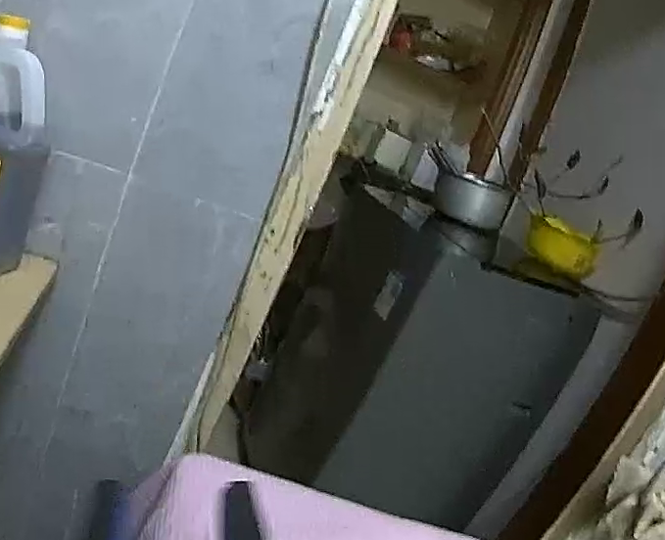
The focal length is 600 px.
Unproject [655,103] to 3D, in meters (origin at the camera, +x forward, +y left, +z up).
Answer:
(1.329, -0.838, 0.430)

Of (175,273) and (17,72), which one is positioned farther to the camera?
(175,273)

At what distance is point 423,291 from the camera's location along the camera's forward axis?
111.7 cm

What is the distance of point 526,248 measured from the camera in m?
1.399

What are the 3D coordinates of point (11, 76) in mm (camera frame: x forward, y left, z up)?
(476, 280, 187)

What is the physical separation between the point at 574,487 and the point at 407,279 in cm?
50.6

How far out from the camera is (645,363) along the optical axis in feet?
3.109

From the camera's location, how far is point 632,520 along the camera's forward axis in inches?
32.02

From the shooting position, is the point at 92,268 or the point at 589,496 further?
the point at 589,496

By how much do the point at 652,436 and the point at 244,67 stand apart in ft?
2.747

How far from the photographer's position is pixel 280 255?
67.9 centimetres

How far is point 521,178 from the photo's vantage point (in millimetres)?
1844

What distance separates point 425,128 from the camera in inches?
80.82

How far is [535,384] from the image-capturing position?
1290mm

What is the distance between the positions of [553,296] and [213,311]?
32.00 inches

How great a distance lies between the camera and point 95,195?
0.600 meters

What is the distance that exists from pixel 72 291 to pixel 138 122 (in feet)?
0.672

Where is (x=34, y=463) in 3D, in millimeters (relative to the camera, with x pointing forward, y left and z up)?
(693, 385, -254)

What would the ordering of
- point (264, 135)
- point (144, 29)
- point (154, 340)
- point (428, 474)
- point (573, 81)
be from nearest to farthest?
point (144, 29) → point (264, 135) → point (154, 340) → point (428, 474) → point (573, 81)

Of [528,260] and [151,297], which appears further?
[528,260]

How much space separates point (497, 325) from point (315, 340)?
0.473 m

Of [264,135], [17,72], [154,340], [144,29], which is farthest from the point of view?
[154,340]

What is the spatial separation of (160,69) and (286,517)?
441mm
